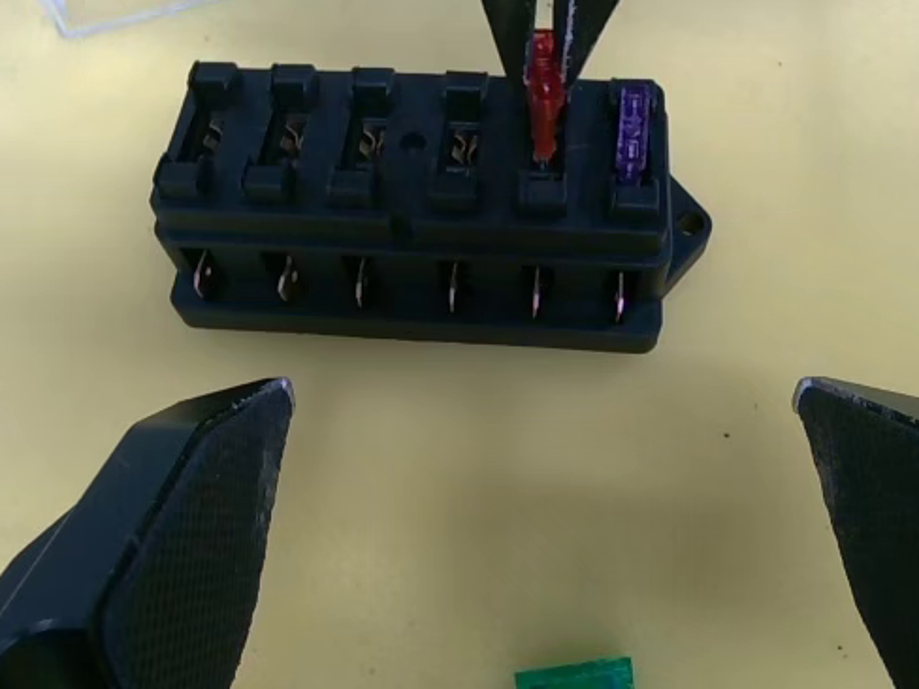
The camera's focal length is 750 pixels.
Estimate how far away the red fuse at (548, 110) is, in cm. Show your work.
Physical size ≈ 2.0 cm
Opposite edges: (540, 28), (553, 156)
Size in the image = √((553 - 540)² + (156 - 28)²) = 129 px
Depth = focal length · physical size / size in the image = 750 · 2.0 / 129 = 11.6 cm
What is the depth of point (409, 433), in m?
0.131
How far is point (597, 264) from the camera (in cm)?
11.9
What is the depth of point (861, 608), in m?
0.088
